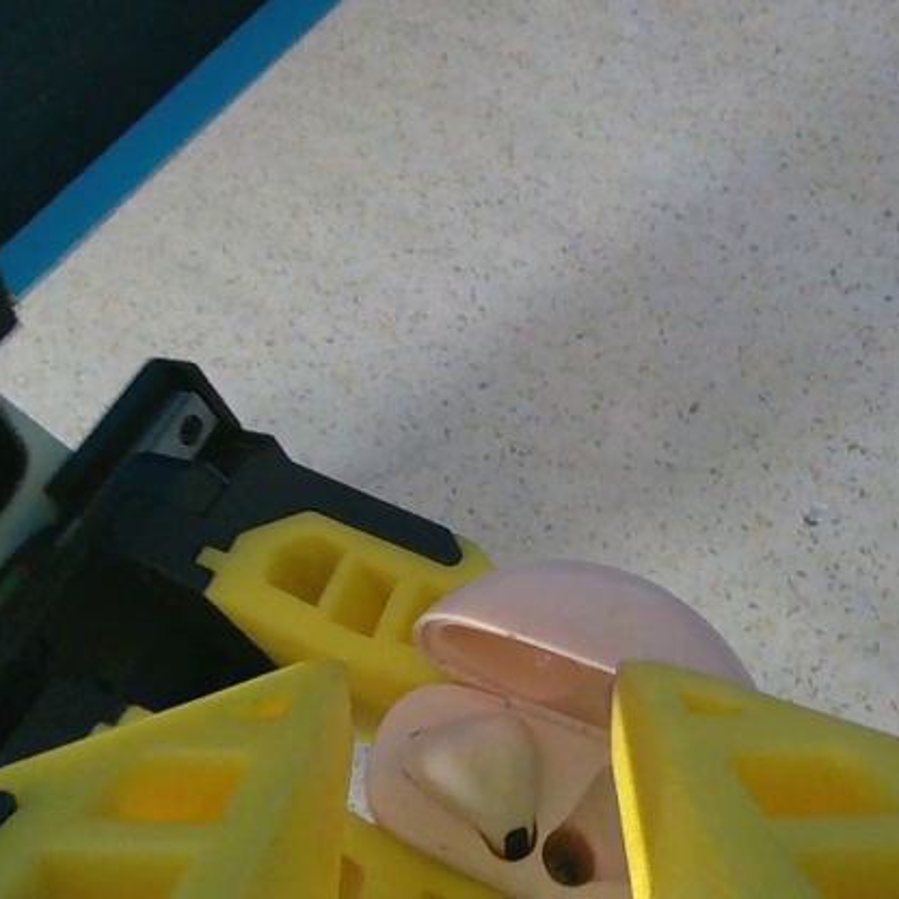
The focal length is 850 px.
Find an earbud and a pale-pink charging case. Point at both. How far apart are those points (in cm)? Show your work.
Earbud: pixel (476, 763), depth ≈ 10.4 cm
Pale-pink charging case: pixel (534, 638), depth ≈ 10.0 cm
Offset across the image ≈ 1.8 cm
Depth offset = 10.4 - 10.0 = 0.4 cm
Straight-line distance = √(offset across the image² + depth offset²) = √(1.8² + 0.4²) = 1.8 cm
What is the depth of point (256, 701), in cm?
8.0
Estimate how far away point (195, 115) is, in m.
0.598
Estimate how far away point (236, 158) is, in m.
0.541
